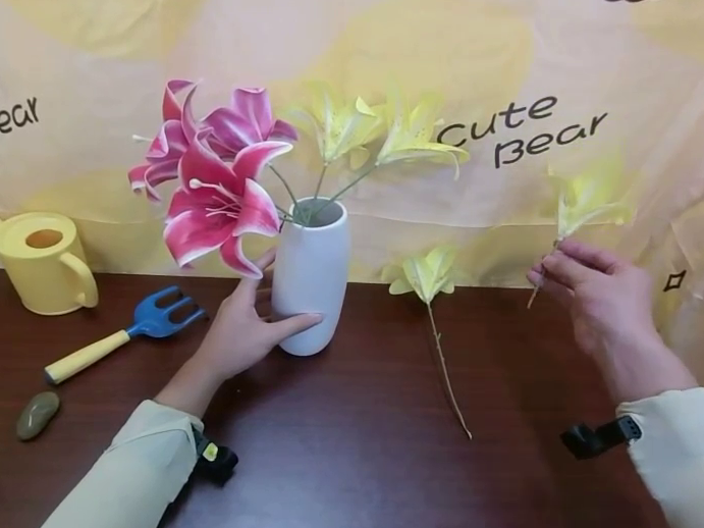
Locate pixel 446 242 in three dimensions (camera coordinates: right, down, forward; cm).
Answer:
(12.9, -3.2, 68.6)

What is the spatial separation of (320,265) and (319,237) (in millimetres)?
39

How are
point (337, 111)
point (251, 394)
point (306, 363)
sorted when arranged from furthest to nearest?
1. point (306, 363)
2. point (251, 394)
3. point (337, 111)

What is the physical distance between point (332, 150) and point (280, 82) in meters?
0.100

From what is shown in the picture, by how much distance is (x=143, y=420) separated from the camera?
0.411m

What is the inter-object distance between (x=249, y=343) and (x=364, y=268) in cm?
27.4

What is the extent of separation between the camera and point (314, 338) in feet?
1.881

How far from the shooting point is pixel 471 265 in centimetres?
72.9

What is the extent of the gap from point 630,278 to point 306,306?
12.41 inches

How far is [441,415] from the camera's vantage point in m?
0.580

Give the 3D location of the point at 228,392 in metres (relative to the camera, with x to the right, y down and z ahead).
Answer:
(-0.150, 0.173, 0.563)

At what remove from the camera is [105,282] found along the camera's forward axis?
67.8 centimetres

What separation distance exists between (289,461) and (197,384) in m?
0.150

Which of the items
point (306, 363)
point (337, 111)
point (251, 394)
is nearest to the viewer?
point (337, 111)

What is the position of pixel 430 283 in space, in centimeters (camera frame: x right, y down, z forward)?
(10.6, 3.0, 67.2)

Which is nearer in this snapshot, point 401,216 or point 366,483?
point 366,483

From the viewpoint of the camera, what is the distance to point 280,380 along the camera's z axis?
585mm

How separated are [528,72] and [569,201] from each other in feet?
0.502

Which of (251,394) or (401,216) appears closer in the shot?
(251,394)

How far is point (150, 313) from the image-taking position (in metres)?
0.601

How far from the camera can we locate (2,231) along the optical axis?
1.807 feet

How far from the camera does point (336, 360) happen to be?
63.1 centimetres
